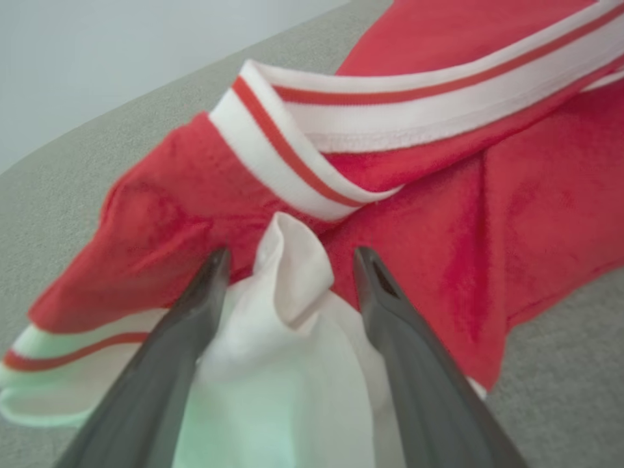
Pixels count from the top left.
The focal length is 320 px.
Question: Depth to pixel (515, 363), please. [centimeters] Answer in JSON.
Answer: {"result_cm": 10.3}

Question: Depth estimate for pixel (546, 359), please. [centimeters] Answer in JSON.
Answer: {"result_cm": 10.2}

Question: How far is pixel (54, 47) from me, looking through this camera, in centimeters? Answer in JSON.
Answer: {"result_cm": 35.2}

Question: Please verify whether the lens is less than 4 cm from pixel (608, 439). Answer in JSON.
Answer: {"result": false}

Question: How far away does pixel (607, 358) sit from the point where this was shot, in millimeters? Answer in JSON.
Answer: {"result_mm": 99}

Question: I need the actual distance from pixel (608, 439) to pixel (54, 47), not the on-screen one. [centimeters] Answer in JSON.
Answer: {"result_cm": 55.8}

